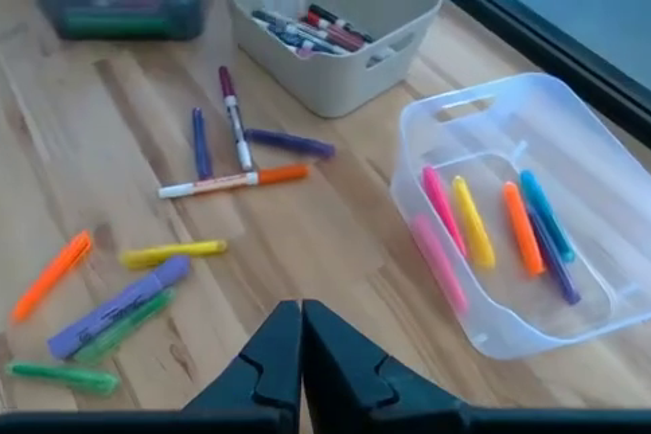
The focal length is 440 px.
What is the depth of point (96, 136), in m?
0.433
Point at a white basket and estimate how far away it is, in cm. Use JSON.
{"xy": [332, 81], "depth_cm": 38.7}
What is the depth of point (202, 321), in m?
0.338
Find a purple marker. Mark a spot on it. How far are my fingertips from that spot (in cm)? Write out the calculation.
Where the fingertips would meet: at (304, 317), depth ≈ 10.9 cm
Purple marker: at (63, 344), depth ≈ 32.2 cm
Forward = object depth - fingertip depth = 32.2 - 10.9 = 21.3 cm
Right of the fingertips ≈ -15.7 cm
Down from the fingertips ≈ 5.7 cm
Total distance = sqrt(forward^2 + right^2 + down^2) = sqrt(21.3^2 + (-15.7)^2 + 5.7^2) = 27.1 cm
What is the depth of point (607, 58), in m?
0.432
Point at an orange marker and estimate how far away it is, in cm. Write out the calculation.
Location: (75, 250)
Opposite edges: (11, 317), (89, 237)
Size in pixels = sqrt((89 - 11)^2 + (317 - 237)^2) = 112 px
Physical size ≈ 8.6 cm
Distance from the camera = focal length * physical size / size in pixels = 440 * 8.6 / 112 = 33.8 cm
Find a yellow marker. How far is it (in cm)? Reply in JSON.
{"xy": [479, 242], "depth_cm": 35.1}
